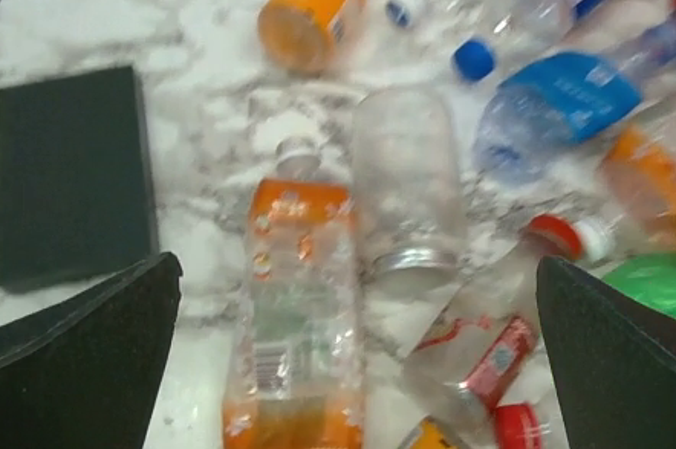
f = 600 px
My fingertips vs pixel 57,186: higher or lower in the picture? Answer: Lower
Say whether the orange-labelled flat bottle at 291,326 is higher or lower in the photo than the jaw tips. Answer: Lower
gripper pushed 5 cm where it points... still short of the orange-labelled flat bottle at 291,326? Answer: Yes
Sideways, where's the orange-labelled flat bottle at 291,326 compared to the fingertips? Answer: Left 4.9 cm
